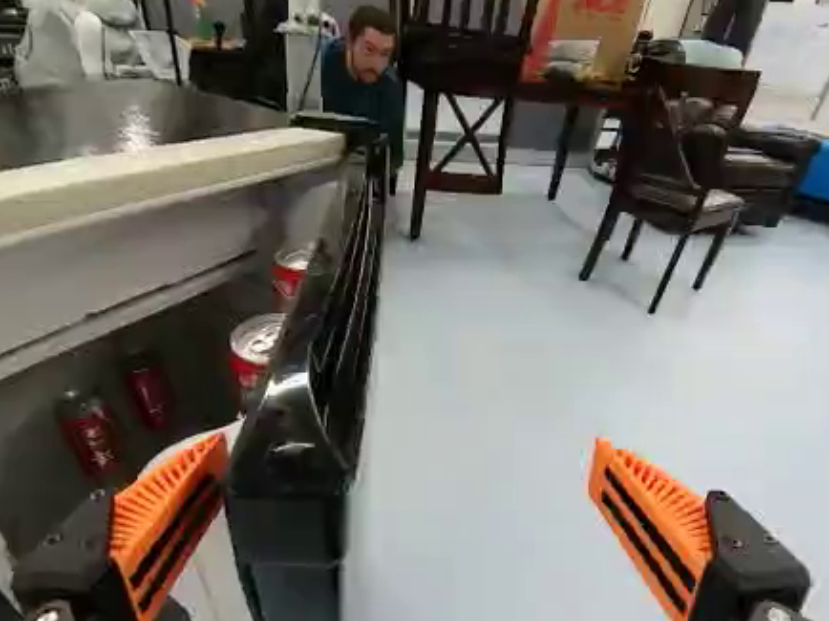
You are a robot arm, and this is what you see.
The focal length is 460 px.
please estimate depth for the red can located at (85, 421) 52.6 centimeters
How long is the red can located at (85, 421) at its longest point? 11.4 centimeters
